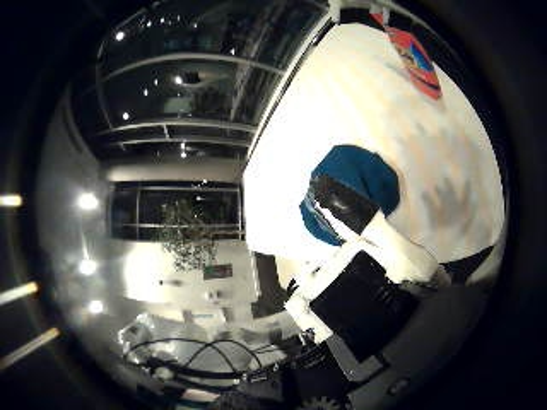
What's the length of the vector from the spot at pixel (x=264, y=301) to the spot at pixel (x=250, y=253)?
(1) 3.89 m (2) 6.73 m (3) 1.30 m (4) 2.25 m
(3) 1.30 m
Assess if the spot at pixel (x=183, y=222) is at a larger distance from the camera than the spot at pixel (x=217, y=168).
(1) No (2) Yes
(1) No
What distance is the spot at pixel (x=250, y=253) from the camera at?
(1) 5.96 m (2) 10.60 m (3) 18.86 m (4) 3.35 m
(4) 3.35 m
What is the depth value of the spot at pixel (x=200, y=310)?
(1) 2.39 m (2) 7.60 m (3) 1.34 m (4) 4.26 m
(1) 2.39 m
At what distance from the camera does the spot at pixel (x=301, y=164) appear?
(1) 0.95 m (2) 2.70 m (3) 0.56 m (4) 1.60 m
(3) 0.56 m
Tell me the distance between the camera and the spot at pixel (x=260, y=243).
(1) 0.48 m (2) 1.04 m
(2) 1.04 m
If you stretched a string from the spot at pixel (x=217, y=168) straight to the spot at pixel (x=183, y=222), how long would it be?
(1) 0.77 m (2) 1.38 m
(2) 1.38 m
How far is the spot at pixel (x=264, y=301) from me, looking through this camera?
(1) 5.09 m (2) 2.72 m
(2) 2.72 m
